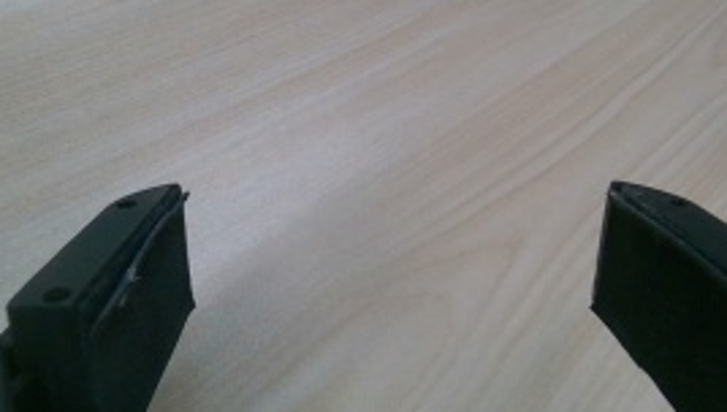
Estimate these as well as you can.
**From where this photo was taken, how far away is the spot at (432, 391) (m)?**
About 0.142 meters from the camera.

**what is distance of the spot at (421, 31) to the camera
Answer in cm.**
It's about 19.5 centimeters away.

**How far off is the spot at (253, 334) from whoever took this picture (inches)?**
Maybe 5.2 inches.

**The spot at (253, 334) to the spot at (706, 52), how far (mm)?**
Looks like 219 millimeters.

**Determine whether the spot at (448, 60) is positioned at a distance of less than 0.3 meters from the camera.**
Yep

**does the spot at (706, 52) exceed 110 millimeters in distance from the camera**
Yep

